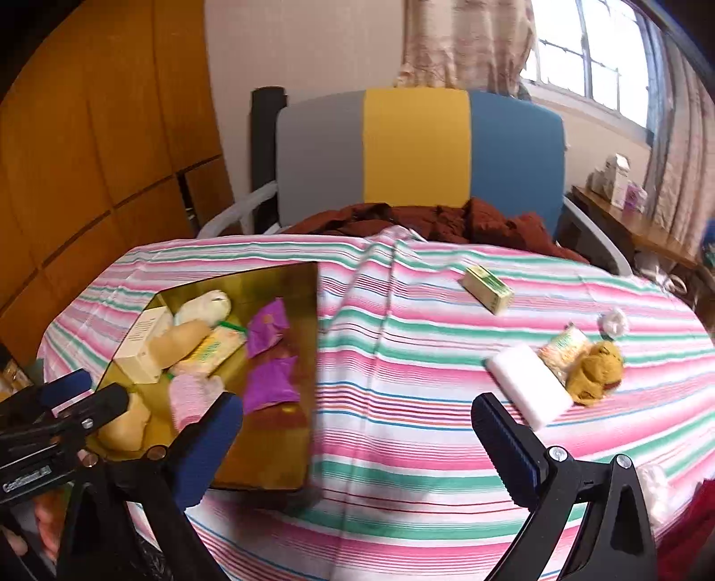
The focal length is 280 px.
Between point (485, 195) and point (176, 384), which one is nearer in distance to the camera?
point (176, 384)

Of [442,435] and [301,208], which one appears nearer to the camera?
[442,435]

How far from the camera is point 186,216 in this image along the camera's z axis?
3.615 feet

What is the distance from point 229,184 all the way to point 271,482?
1.629m

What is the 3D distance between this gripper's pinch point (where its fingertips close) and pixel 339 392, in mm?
128

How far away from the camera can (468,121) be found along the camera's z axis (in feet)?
2.351

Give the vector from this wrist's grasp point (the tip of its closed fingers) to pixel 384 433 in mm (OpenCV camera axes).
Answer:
(23, 69, 94)

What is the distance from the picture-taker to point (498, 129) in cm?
69.6

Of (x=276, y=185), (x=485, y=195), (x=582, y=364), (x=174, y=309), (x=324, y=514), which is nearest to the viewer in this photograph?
(x=324, y=514)

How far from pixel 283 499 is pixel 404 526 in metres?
0.096

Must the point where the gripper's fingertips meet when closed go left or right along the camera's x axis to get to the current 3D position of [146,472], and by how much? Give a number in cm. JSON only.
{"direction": "left", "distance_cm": 6.2}

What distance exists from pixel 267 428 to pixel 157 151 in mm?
1282

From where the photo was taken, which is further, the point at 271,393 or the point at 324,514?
the point at 271,393

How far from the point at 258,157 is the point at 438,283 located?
1.108 metres

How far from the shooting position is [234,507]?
17.1 cm

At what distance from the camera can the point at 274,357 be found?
0.300 m

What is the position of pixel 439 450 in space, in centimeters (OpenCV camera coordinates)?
(7.0, 11.7, 20.6)

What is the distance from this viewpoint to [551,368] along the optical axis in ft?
0.792

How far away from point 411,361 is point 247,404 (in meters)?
0.169

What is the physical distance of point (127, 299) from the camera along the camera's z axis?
0.453 m

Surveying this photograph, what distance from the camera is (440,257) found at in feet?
1.423

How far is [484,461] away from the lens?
19.2 centimetres

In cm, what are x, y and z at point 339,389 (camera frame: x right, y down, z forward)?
(-1.6, 7.3, 25.3)

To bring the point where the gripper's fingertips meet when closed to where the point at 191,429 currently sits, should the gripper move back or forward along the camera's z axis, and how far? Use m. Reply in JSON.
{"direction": "back", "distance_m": 0.052}

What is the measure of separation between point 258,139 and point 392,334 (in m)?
1.179

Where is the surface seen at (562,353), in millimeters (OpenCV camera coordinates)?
(237, 47, 249)

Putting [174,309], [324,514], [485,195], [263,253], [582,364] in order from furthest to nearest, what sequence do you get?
[485,195]
[263,253]
[174,309]
[582,364]
[324,514]
